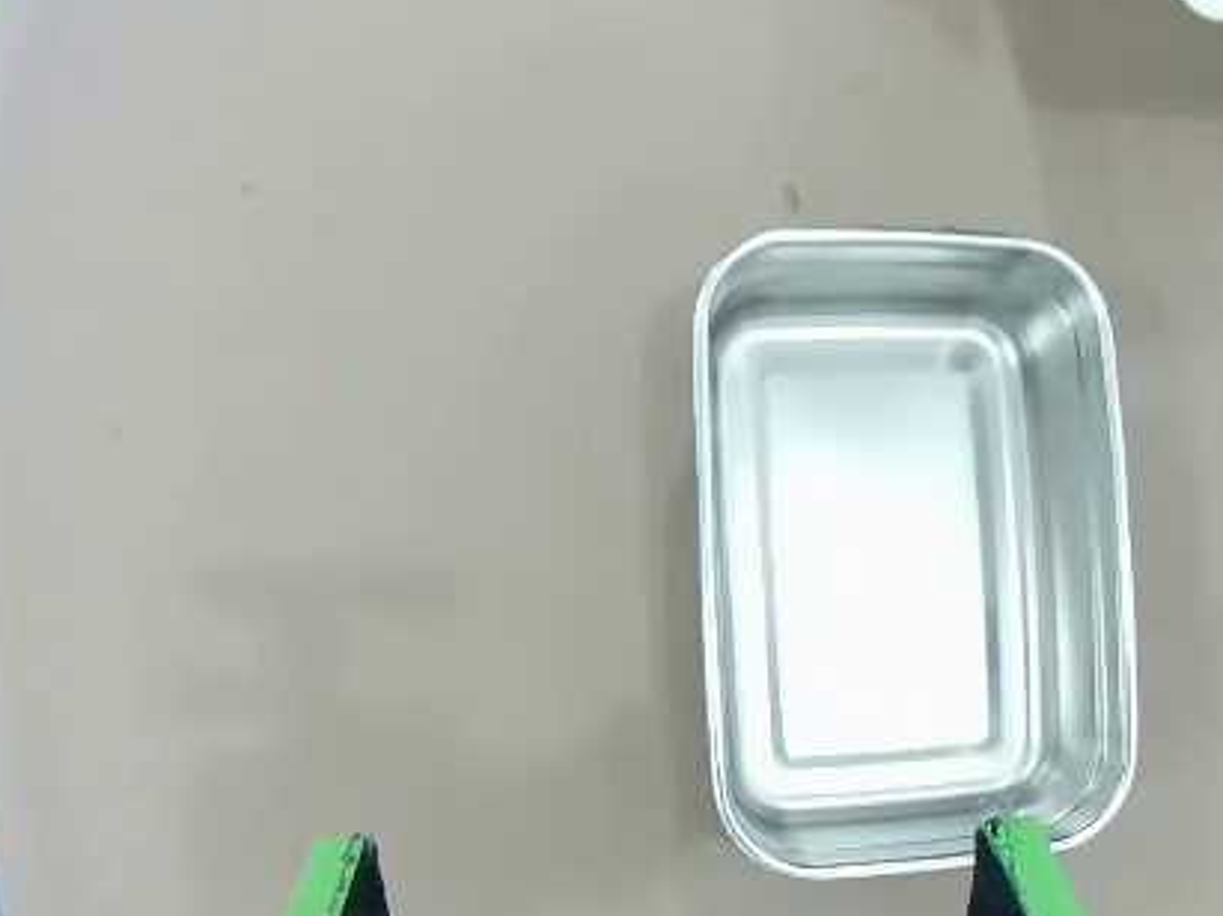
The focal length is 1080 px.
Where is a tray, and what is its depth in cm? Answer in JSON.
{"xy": [909, 444], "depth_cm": 36.0}
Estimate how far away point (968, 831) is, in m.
0.34
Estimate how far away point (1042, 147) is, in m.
0.37
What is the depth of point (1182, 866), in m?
0.37
